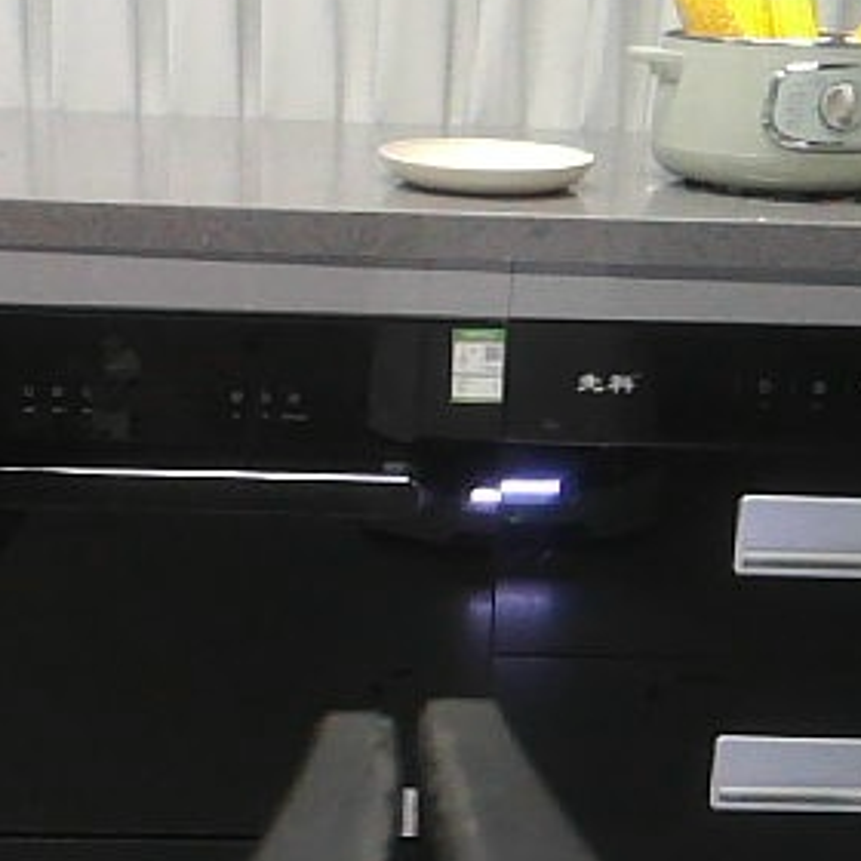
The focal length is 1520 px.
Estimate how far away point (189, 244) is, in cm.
123.6
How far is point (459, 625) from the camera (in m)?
1.343
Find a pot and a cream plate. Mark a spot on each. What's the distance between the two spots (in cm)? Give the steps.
Pot: at (754, 115), depth ≈ 130.9 cm
Cream plate: at (459, 167), depth ≈ 128.1 cm
Gap in the image plane ≈ 25.9 cm
Depth gap = 130.9 - 128.1 = 2.8 cm
Distance = √(gap in the image plane² + depth gap²) = √(25.9² + 2.8²) = 26.1 cm
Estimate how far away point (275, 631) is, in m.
1.335
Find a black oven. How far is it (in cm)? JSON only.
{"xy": [794, 591], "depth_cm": 134.7}
